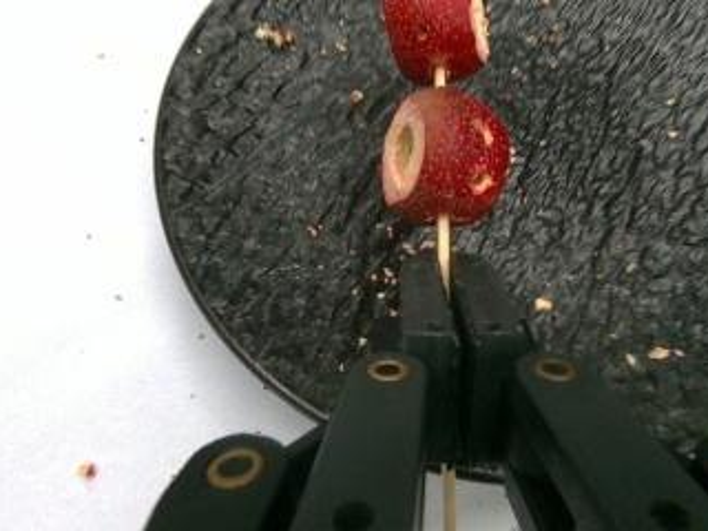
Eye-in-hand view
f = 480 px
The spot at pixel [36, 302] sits 150 mm from the camera.
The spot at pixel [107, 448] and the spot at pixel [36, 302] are 50 mm apart.
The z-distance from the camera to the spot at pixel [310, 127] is 157 mm.
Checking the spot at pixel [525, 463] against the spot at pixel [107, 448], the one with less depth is the spot at pixel [525, 463].
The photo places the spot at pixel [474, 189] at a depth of 92 mm.
